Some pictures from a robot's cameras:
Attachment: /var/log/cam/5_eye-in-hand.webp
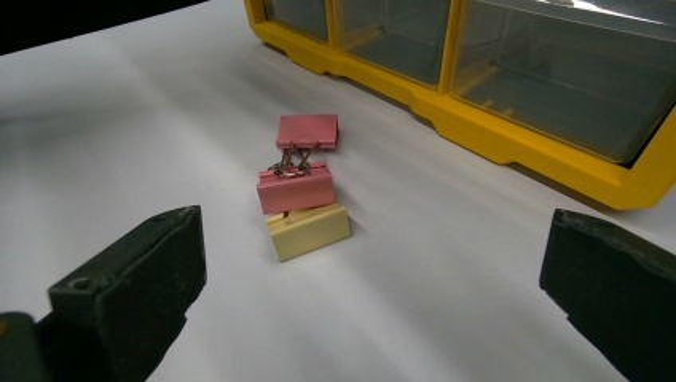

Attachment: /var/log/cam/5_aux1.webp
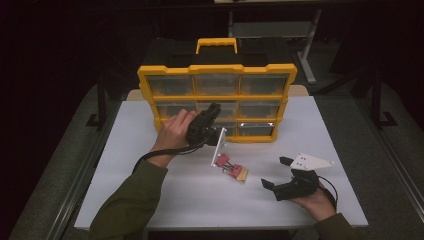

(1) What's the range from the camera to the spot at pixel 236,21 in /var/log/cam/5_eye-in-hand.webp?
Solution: 47 centimeters
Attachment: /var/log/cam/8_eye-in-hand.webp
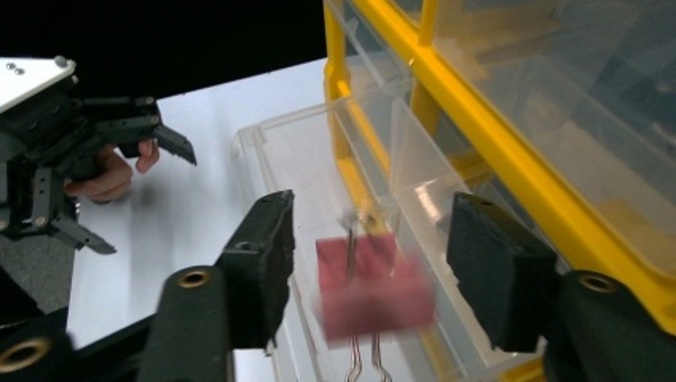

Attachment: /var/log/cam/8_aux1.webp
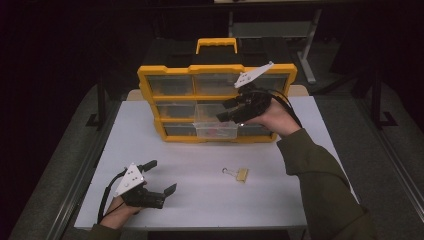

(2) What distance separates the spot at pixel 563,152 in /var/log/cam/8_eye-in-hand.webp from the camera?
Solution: 10 centimeters
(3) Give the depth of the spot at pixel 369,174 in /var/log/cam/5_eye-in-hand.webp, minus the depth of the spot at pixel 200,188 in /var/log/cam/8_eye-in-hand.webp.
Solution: -16 centimeters
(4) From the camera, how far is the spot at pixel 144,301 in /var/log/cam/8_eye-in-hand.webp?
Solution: 31 centimeters
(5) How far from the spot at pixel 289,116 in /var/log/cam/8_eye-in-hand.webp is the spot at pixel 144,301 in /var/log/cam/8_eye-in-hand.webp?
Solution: 26 centimeters
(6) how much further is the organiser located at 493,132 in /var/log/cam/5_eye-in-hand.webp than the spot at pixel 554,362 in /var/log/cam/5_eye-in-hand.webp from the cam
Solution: 8 centimeters
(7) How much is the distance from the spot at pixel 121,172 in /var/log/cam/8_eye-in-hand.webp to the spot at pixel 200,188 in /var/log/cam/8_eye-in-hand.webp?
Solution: 8 centimeters
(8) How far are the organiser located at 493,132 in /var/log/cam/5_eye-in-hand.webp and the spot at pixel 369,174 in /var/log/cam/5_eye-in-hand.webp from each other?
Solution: 8 centimeters
